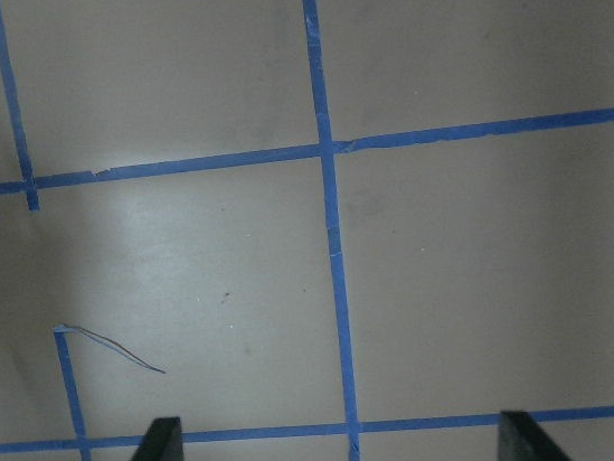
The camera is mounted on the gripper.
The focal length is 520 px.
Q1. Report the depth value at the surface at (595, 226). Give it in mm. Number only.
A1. 405

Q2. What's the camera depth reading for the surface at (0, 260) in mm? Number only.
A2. 441

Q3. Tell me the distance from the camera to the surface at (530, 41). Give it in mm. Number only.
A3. 382

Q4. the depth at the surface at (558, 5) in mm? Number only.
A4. 376

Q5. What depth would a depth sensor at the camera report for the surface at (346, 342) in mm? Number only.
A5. 436

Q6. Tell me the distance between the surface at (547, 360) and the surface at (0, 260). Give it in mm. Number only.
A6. 468

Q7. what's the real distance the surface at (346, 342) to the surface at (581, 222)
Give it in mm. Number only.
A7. 208

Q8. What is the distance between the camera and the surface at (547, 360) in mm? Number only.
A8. 428

